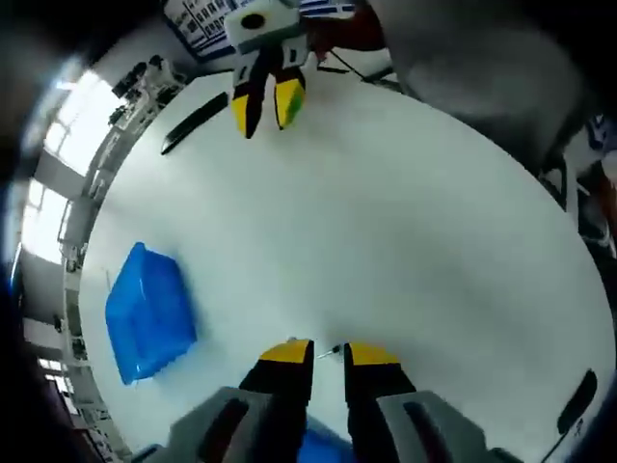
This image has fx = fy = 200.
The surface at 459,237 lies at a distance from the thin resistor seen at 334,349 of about 13.1 cm.
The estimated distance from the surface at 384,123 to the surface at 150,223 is 35.7 cm.
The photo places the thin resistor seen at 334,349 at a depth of 13.8 cm.
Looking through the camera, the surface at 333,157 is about 18.0 cm away.
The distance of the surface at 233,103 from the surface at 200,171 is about 12.3 cm.
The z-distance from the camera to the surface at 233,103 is 14.5 cm.
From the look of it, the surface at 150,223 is 23.5 cm from the camera.
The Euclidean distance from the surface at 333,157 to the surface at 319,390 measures 20.4 cm.
